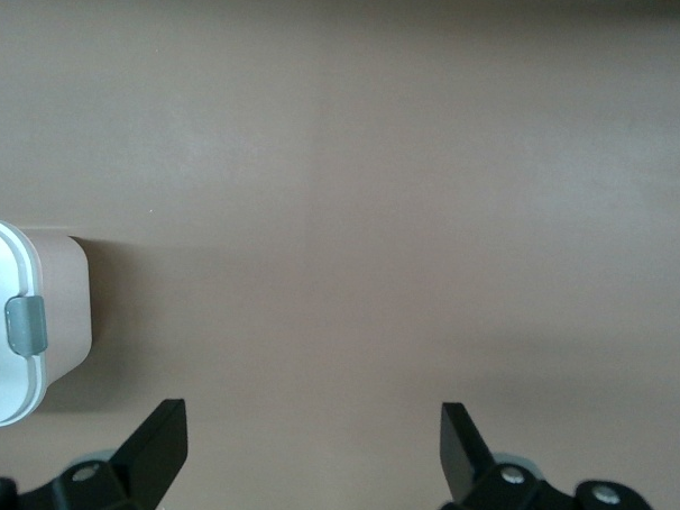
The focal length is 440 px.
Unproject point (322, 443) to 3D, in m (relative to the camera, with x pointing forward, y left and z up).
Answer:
(0.634, 0.025, -0.275)

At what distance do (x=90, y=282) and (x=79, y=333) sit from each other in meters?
0.08

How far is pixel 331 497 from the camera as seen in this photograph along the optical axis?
641 mm

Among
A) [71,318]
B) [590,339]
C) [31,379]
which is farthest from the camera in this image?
[590,339]

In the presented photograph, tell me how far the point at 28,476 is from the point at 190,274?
404 mm

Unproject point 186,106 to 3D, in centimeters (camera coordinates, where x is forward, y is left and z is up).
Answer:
(59.9, 21.1, 20.5)

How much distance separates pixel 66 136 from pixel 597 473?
899 millimetres

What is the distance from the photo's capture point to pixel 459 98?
0.58 metres

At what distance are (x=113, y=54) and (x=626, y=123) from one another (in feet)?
2.32

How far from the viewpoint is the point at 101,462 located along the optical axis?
118 mm

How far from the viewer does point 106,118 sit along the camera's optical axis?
60.6 cm

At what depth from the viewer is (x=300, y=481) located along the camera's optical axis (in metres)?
0.64

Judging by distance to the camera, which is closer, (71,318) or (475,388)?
(71,318)

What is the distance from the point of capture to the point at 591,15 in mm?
565

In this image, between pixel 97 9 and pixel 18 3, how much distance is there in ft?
0.35

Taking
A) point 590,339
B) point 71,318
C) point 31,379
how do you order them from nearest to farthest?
point 31,379, point 71,318, point 590,339

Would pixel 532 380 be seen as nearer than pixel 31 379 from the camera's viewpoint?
No

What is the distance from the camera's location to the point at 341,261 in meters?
0.61

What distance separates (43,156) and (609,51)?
0.79 meters

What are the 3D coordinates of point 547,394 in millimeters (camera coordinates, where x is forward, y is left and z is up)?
(613, -297, -200)

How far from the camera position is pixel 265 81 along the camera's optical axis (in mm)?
592

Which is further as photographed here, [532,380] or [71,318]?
[532,380]

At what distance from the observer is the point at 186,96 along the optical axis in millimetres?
598
